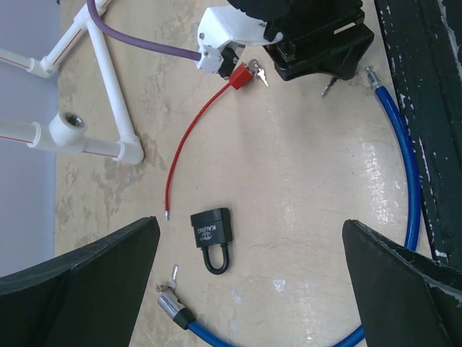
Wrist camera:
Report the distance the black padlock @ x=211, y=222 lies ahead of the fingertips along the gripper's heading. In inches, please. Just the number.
6.1
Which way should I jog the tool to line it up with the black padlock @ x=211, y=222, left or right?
left
